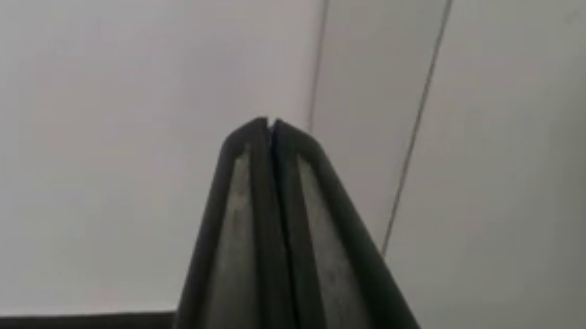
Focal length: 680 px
closest between point (11,170) and point (460,174): Point (460,174).
the cabinet at pixel (549,145) camera range: 18.4 inches.
point (394,226) distance to camera: 19.3 inches.
sensor-to-point (42,253) distance: 30.3 inches.
point (475,164) distance to camera: 18.3 inches.
nearest pick (point (404,13), point (139,154)): Point (404,13).
